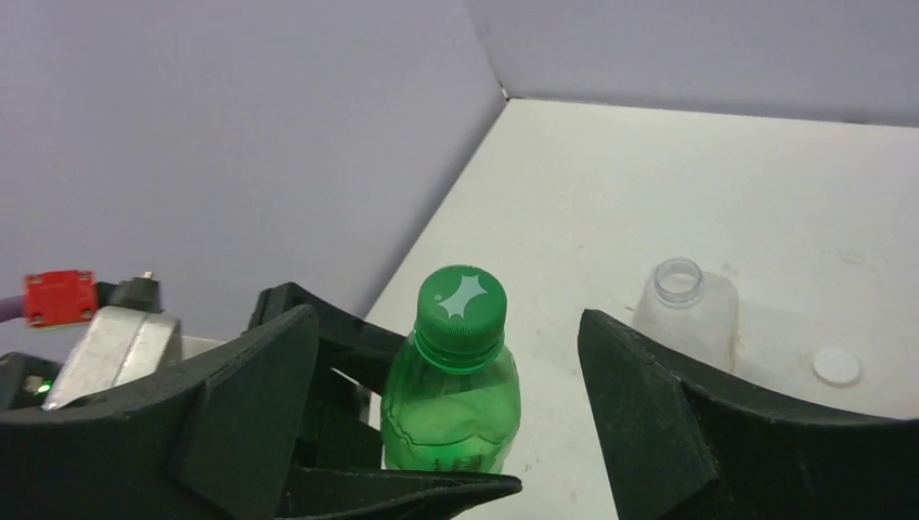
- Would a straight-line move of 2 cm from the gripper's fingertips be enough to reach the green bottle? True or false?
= False.
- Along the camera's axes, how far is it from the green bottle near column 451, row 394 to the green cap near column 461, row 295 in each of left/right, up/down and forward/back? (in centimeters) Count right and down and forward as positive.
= [0.3, -3.8, -1.9]
